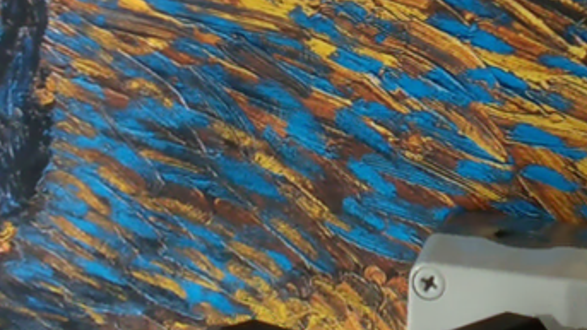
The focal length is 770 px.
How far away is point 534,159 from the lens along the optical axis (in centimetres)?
32.7

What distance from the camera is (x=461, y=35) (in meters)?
0.329

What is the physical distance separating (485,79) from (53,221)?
0.748 ft

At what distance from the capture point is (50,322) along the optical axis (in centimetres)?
42.1

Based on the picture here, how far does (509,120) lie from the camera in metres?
0.328

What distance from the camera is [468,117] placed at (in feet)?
1.096

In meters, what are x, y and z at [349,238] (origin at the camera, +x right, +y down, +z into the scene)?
(0.026, 0.034, 0.362)

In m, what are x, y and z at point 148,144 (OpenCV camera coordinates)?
(-0.070, -0.010, 0.388)

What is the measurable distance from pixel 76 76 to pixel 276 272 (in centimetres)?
13.8

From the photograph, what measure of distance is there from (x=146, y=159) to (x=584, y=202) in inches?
8.18

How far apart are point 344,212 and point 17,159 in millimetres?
170

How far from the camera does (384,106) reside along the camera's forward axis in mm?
346

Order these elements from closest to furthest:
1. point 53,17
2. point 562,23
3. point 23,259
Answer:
point 562,23 → point 53,17 → point 23,259

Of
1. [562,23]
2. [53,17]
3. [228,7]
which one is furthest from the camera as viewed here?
[53,17]

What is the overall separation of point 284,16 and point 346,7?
30 mm

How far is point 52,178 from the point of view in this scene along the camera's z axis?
40.8cm

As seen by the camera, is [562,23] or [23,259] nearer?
[562,23]

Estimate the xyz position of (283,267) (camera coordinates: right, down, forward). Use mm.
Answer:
(-4, 48, 375)

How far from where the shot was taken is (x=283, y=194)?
1.211 ft

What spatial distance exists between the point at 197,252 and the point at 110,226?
4.7 centimetres

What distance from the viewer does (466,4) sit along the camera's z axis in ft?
1.071

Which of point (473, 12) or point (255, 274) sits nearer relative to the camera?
point (473, 12)

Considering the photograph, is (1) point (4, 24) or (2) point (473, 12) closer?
(2) point (473, 12)
